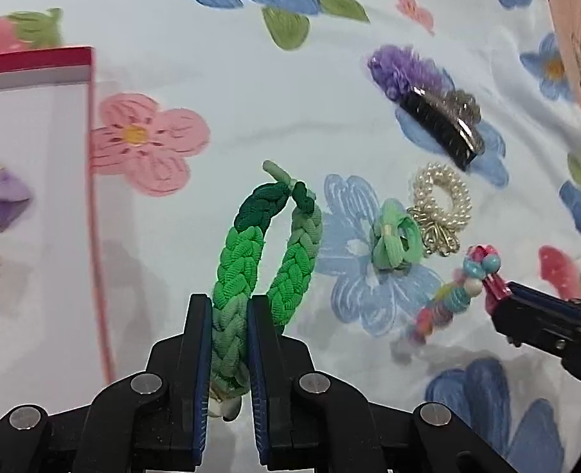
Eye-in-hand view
camera-to-point <260, 163> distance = 25.0 centimeters
dist point <529, 385> to point <332, 228> = 19.5 centimeters
point <285, 408> ↔ point <260, 163> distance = 19.3 centimeters
measured depth of point <454, 197> = 31.7 centimeters
point <529, 385>/point <285, 408> closer to camera = point <285, 408>
depth excess of point <158, 4> over point <328, 302> = 5.7 centimeters
point <332, 228> distance from lens = 24.9 centimeters
est. distance point <454, 197> to point <328, 302> = 16.5 centimeters
